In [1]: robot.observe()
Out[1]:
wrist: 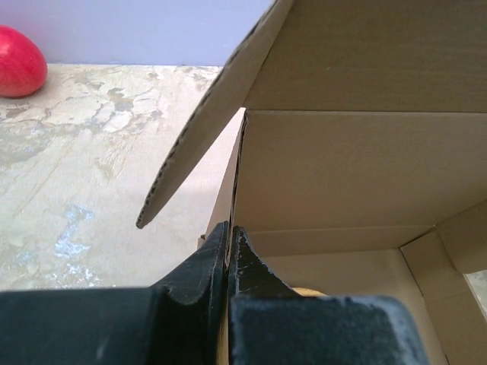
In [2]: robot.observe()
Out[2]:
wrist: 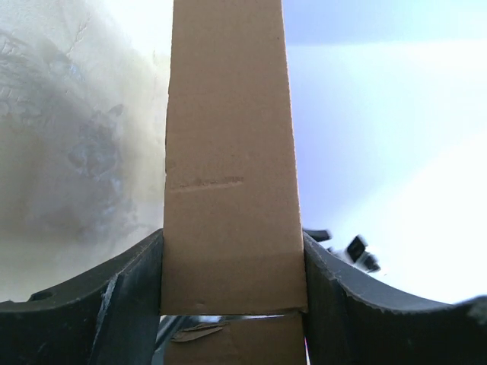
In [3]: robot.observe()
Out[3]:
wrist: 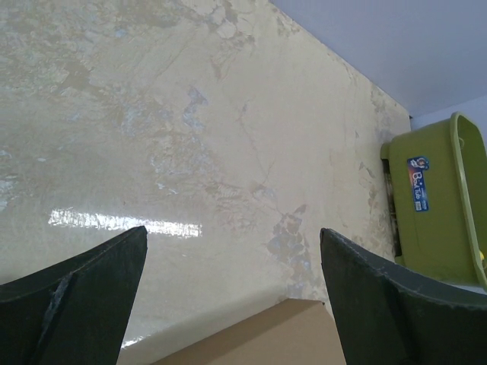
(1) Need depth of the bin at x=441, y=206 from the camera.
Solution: About 0.604m
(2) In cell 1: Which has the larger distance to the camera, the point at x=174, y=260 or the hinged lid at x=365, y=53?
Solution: The point at x=174, y=260
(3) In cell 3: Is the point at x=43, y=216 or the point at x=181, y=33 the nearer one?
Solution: The point at x=43, y=216
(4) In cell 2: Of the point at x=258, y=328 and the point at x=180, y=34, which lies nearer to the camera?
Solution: The point at x=258, y=328
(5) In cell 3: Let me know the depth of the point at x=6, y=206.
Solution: About 0.243m
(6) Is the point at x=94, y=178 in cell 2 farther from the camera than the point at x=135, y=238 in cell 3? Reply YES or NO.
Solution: YES
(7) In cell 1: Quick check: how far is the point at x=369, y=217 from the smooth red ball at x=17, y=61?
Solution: About 0.417m
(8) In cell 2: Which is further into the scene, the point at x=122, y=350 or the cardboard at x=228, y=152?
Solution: The cardboard at x=228, y=152
